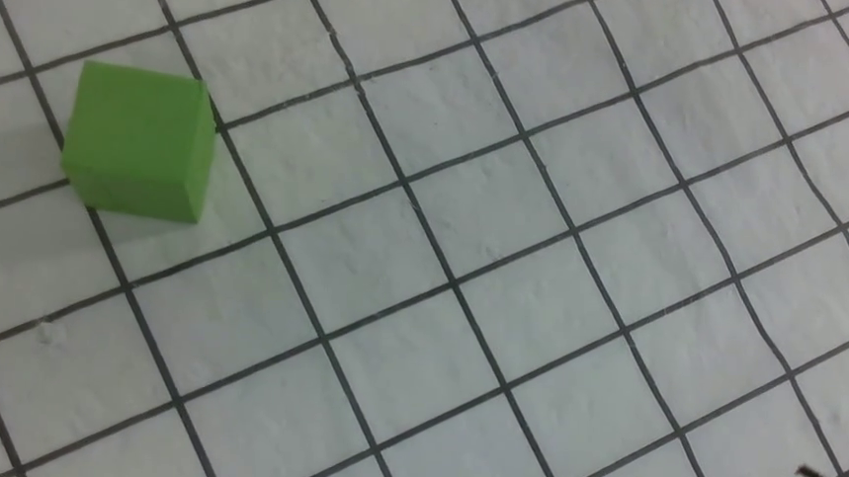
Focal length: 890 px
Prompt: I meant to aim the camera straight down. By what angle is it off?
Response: 21 deg

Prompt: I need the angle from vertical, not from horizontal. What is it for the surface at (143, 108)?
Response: 90 deg

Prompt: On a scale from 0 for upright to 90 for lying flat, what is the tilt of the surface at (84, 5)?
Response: 90 deg

